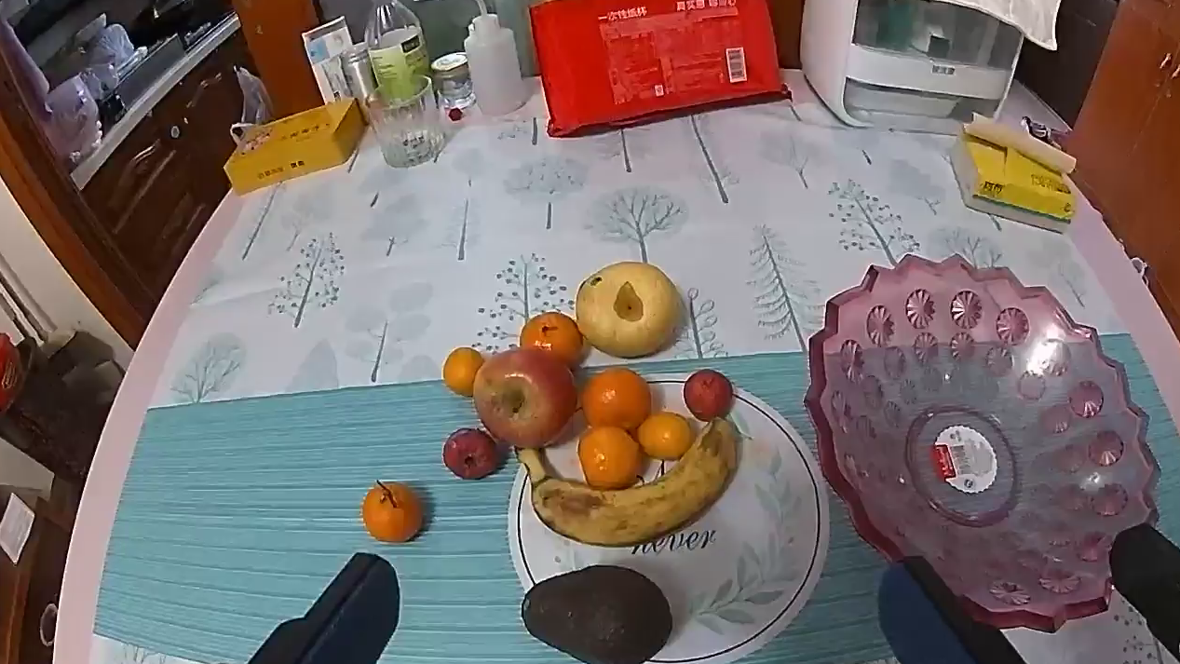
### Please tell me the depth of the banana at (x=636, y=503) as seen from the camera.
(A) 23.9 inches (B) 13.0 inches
(B) 13.0 inches

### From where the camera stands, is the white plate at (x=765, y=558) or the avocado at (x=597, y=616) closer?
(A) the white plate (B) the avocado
(B) the avocado

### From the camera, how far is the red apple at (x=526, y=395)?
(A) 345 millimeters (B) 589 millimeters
(A) 345 millimeters

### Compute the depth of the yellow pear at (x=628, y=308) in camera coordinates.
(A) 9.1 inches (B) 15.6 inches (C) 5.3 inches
(B) 15.6 inches

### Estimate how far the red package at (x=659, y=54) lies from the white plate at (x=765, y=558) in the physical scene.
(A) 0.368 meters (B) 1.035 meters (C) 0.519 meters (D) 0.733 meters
(C) 0.519 meters

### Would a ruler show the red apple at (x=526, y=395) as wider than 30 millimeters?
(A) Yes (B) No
(A) Yes

